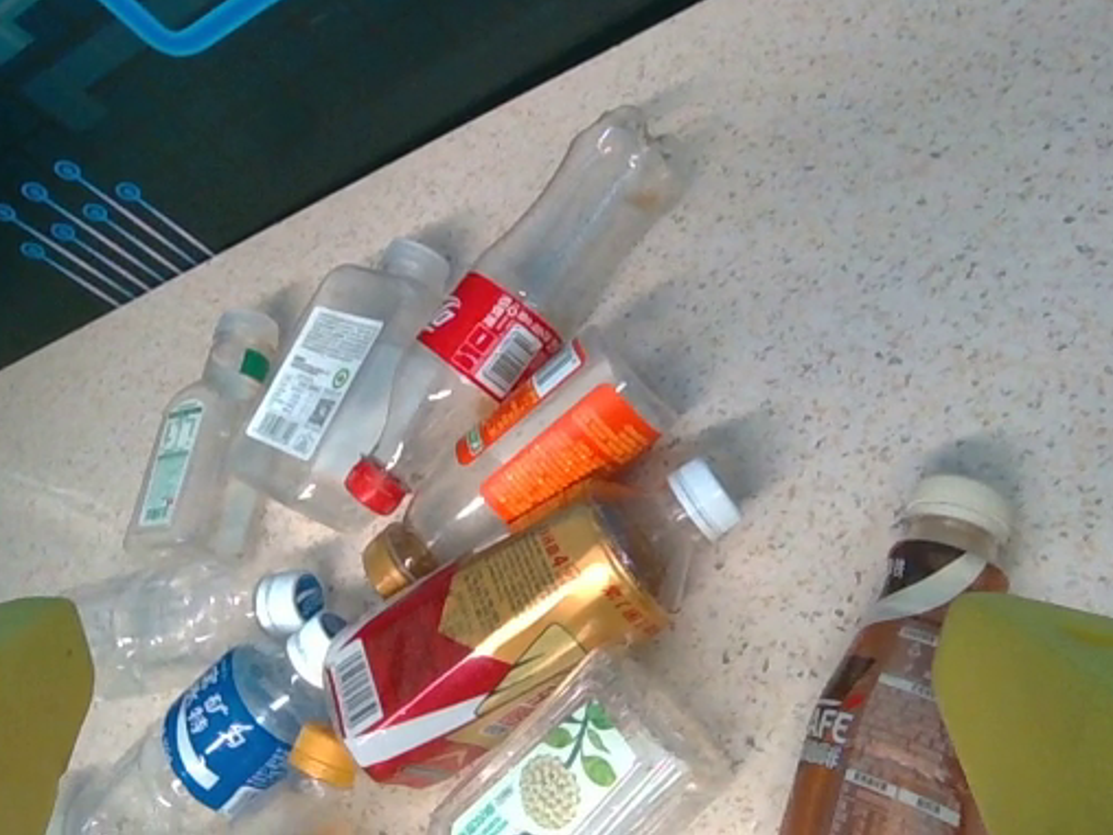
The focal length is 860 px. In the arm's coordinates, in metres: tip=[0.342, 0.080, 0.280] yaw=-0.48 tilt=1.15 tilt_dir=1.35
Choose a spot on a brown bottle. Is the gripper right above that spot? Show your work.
Brown bottle: at (879, 774)
Going straight down, the gripper lands at: (889, 815)
Error right in the image ~ -0.001 m
Error up in the image ~ 0.010 m
Image right, in the arm's axes = (cos(yaw), sin(yaw)) = (cos(-0.48), sin(-0.48)) = (0.887, -0.462)
Image up, in the arm's axes = (-sin(yaw), cos(yaw)) = (0.462, 0.887)
Move = error right * image right + error up * image up = -0.001 * (0.887, -0.462) + 0.010 * (0.462, 0.887) = (0.004, 0.009) m
New position = tip + move = (0.342, 0.080) + (0.004, 0.009) = (0.346, 0.089) m
Length of the move = sqrt(0.004**2 + 0.009**2) = 0.010 m
Lined up (within 0.02 m)? 0.010 < 0.02, so yes
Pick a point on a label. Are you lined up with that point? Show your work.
Label: at (296, 413)
Going straight down, the gripper lands at: (889, 815)
Error right in the image ~ -0.255 m
Error up in the image ~ 0.206 m
Image right, in the arm's axes = (cos(yaw), sin(yaw)) = (cos(-0.48), sin(-0.48)) = (0.887, -0.462)
Image up, in the arm's axes = (-sin(yaw), cos(yaw)) = (0.462, 0.887)
Move = error right * image right + error up * image up = -0.255 * (0.887, -0.462) + 0.206 * (0.462, 0.887) = (-0.131, 0.301) m
New position = tip + move = (0.342, 0.080) + (-0.131, 0.301) = (0.211, 0.381) m
Length of the move = sqrt((-0.131)**2 + 0.301**2) = 0.328 m
Lined up (within 0.02 m)? 0.328 >= 0.02, so no
